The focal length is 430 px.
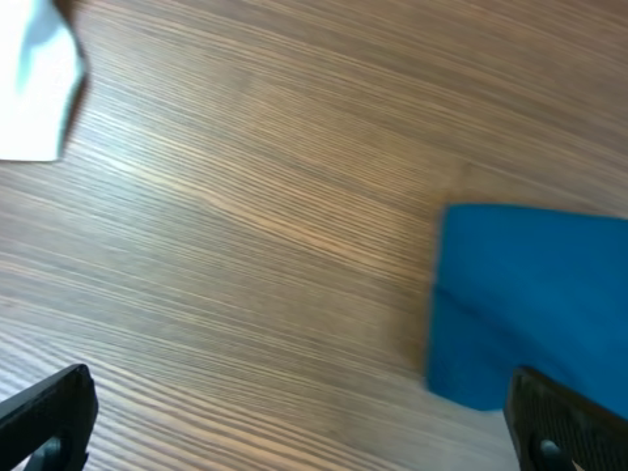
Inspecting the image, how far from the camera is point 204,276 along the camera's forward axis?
288mm

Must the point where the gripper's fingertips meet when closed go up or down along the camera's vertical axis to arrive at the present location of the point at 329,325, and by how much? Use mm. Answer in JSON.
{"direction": "down", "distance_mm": 29}

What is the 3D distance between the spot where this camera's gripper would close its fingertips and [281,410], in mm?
217

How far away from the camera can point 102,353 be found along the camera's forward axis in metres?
0.281

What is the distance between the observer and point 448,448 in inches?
12.03

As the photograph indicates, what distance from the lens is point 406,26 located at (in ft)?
0.997

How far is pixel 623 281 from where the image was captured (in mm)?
320

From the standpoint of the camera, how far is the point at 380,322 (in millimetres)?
301

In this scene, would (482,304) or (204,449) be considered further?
(482,304)

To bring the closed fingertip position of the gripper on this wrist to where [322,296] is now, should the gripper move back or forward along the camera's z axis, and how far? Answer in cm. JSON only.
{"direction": "forward", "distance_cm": 20.1}

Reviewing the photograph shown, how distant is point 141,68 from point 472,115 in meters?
0.234

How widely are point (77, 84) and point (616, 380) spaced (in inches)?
17.31

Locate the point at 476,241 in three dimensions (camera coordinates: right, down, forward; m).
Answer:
(0.117, 0.004, 0.308)

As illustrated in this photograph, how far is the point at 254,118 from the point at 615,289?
294 mm

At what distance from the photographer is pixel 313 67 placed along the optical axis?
0.297 meters

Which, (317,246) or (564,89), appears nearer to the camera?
(317,246)

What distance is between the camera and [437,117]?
1.004 feet

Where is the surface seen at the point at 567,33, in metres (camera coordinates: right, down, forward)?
(0.188, -0.150, 0.317)

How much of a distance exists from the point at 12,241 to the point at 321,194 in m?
0.209

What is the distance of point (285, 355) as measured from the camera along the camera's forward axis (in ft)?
0.963

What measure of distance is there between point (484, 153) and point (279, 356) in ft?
0.676

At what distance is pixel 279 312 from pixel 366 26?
0.210m

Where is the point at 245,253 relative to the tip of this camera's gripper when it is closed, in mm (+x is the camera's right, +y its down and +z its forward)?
(-44, -22, 196)

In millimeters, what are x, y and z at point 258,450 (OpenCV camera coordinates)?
(-39, 149, 291)
